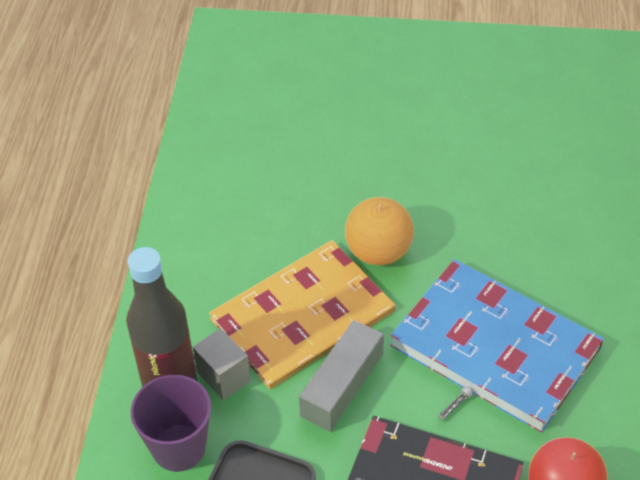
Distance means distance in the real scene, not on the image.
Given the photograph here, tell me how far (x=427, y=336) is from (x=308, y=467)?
0.203 m

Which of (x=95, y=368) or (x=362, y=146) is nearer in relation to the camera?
(x=362, y=146)

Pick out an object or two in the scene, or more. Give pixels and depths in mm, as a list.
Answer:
- bolt (456, 403): 1321 mm
- book (497, 344): 1355 mm

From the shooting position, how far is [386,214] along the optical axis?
55.39 inches

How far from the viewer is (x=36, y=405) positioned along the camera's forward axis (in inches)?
81.68

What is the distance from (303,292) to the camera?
4.642 ft

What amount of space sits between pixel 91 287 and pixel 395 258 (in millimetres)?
950

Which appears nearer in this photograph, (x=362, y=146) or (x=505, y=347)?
(x=505, y=347)

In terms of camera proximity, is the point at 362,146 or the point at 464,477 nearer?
the point at 464,477

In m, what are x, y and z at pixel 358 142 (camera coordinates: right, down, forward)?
(0.049, -0.124, 1.579)

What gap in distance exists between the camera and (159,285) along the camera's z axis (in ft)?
3.893

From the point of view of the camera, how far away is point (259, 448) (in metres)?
1.290

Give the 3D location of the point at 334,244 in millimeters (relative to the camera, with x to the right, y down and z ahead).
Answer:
(17, 5, 1459)

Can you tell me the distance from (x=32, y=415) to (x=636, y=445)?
44.03 inches

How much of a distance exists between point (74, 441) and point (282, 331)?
0.776 m

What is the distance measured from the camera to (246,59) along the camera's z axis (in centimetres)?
168.1

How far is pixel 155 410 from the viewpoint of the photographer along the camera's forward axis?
128.8cm

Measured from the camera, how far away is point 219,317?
1.395 metres
